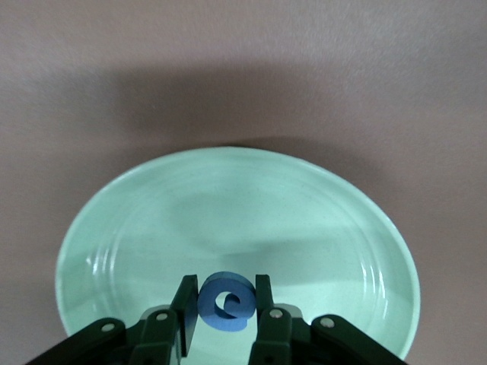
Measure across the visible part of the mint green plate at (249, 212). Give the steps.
Real size ≈ 17.2 cm
Edge pixels: (66, 234), (412, 259)
Size in the image = √((412 − 66)² + (259 − 234)²) = 347 px
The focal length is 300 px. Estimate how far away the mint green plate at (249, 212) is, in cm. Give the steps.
Distance = focal length × real size / size in the image = 300 × 17.2 / 347 = 14.9 cm
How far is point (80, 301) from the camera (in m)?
0.169
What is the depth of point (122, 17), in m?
0.135
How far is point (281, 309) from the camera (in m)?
0.118
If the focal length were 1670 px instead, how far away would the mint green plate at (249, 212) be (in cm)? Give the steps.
Distance = focal length × real size / size in the image = 1670 × 17.2 / 347 = 82.8 cm
